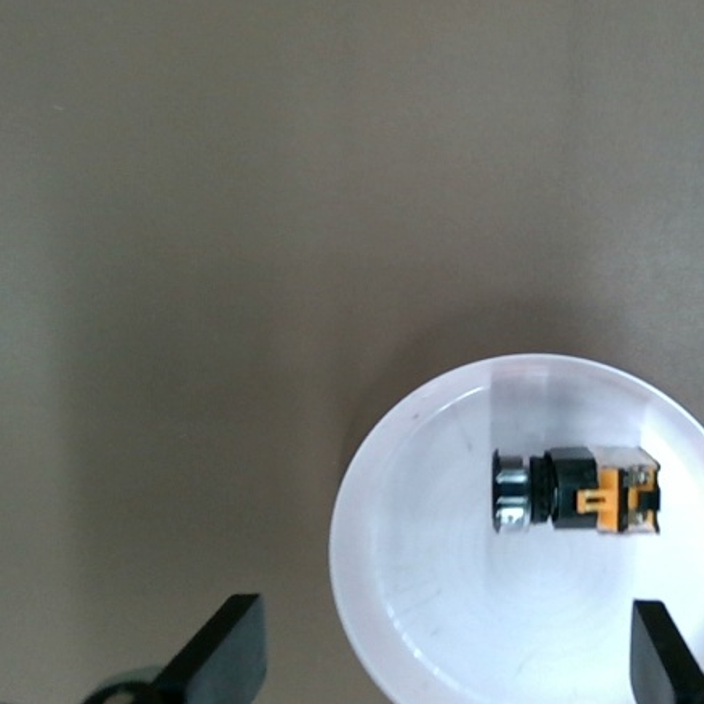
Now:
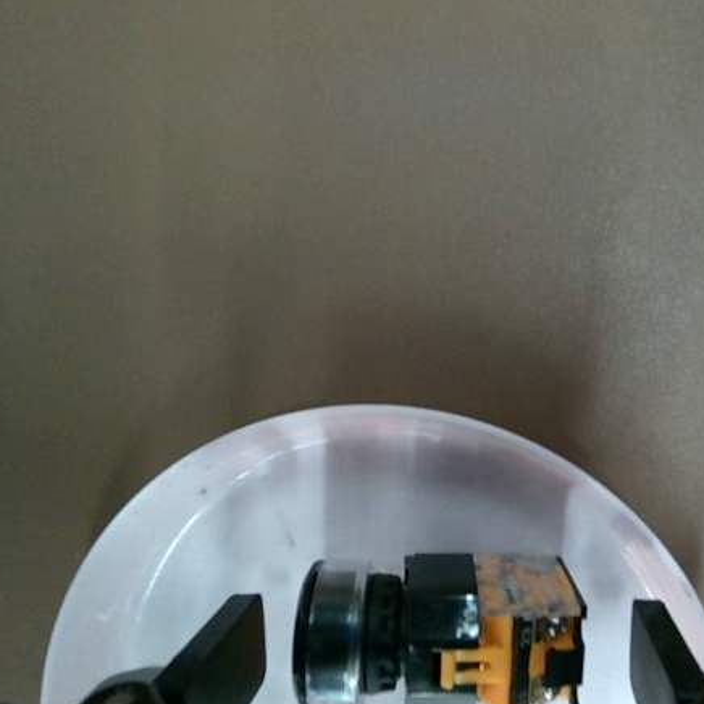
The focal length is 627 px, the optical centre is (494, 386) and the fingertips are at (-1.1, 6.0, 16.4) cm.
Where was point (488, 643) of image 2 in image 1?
[604, 487]
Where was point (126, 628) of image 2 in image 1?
[373, 505]
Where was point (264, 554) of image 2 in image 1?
[453, 455]
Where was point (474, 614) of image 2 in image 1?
[595, 471]
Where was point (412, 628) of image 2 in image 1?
[559, 479]
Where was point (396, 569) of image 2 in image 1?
[542, 455]
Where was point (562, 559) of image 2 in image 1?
[642, 447]
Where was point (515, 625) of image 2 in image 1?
[620, 475]
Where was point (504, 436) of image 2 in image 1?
[605, 369]
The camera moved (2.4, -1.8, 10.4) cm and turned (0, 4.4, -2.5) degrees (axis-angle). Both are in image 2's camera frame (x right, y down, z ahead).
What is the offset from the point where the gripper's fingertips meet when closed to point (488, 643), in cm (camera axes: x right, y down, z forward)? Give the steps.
In image 1: (604, 487)
Lens distortion: small
Without the rotation = (604, 487) rotated by (0, -4.4, 2.5) degrees = (551, 490)
Disparity in y = 490 - 643 = -153 px
Pixels from centre = 490 - 386 = 104 px
Depth = (focal length * move down - pixels from centre * move ahead) / disparity = (627 * (-1.8) - 104 * 10.4) / (-153) = (-1128.6 - 1081.6) / (-153) = -2210.2 / (-153) = 14.4 cm
Right of the camera = (x - centre x) * depth / focal length = (488 - 494) * 14.4 / 627 = -0.1 cm
Down from the camera = (y - centre y) * depth / focal length = (643 - 386) * 14.4 / 627 = 5.9 cm
Offset = (right, down, depth) - fingertips = (-0.1, 5.9, 14.4) - (-1.1, 6.0, 16.4) = (1.0, -0.1, -2.0) cm
Between the fingers? yes
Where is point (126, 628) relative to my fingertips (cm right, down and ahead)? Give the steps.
In image 1: (373, 505)
Lens distortion: small
Without the rotation = (373, 505) rotated by (0, -4.4, 2.5) degrees = (317, 501)
Disparity in x = 317 - 126 = 191 px
Pixels from centre = 317 - 494 = -177 px
Depth = (focal length * move right - pixels from centre * move ahead) / disparity = (627 * 2.4 - (-177) * 10.4) / 191 = (1504.8 - (-1840.8)) / 191 = 3345.6 / 191 = 17.5 cm
Right of the camera = (x - centre x) * depth / focal length = (126 - 494) * 17.5 / 627 = -10.3 cm
Down from the camera = (y - centre y) * depth / focal length = (628 - 386) * 17.5 / 627 = 6.8 cm
Offset = (right, down, depth) - fingertips = (-10.3, 6.8, 17.5) - (-1.1, 6.0, 16.4) = (-9.2, 0.8, 1.1) cm
Between the fingers? no
